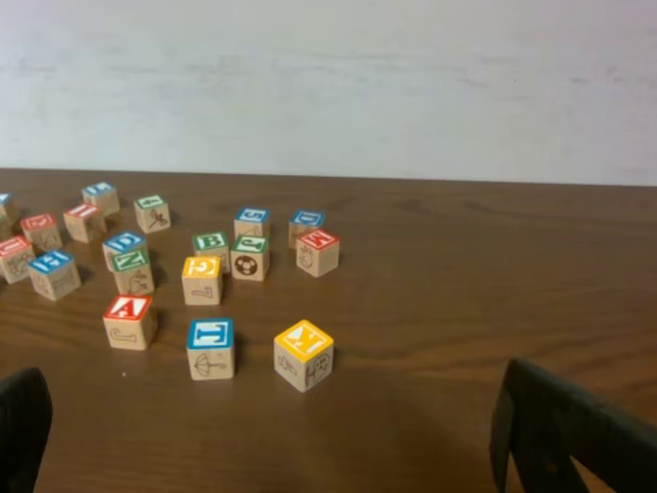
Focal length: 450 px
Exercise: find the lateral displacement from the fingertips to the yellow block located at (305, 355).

right: 2.5 centimeters

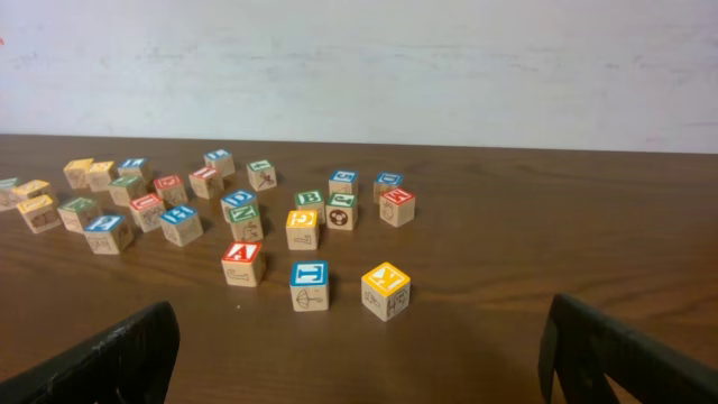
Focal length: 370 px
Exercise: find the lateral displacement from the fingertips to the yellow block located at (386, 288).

right: 2.4 centimeters

